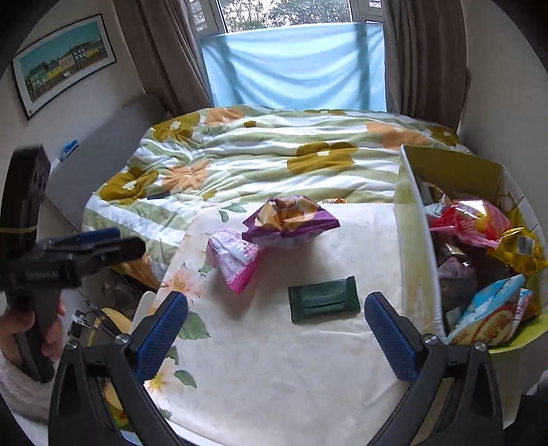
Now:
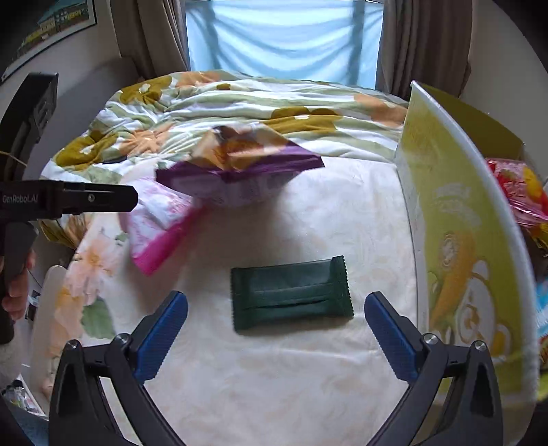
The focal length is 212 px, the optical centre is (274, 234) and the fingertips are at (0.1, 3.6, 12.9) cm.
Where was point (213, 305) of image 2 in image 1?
[277, 309]
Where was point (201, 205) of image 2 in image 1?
[264, 248]
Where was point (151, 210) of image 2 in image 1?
[234, 253]
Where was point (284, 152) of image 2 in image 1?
[317, 218]
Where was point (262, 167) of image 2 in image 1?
[305, 228]
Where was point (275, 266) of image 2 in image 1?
[315, 284]
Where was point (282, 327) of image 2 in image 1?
[319, 318]
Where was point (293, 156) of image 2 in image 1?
[322, 220]
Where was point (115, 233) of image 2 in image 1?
[197, 266]
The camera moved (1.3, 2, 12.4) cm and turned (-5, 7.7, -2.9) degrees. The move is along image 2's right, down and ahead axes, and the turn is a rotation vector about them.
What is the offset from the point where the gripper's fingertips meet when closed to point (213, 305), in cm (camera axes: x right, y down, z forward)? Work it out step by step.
In image 1: (277, 309)
Lens distortion: too large to triangulate
Estimated depth ≈ 15.7 cm
Right of the camera ≈ -4.9 cm
Down from the camera ≈ 5.6 cm
Offset = (right, down, depth) - fingertips = (-4.9, 5.6, 15.7) - (0.1, 3.6, 12.9) = (-5.0, 2.0, 2.8) cm
Between the fingers? no
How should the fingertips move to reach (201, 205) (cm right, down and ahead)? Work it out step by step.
In image 1: (264, 248)
Lens distortion: too large to triangulate
Estimated depth ≈ 19.7 cm
Right of the camera ≈ -7.1 cm
Down from the camera ≈ -2.8 cm
Offset = (right, down, depth) - fingertips = (-7.1, -2.8, 19.7) - (0.1, 3.6, 12.9) = (-7.2, -6.4, 6.8) cm
Between the fingers? no
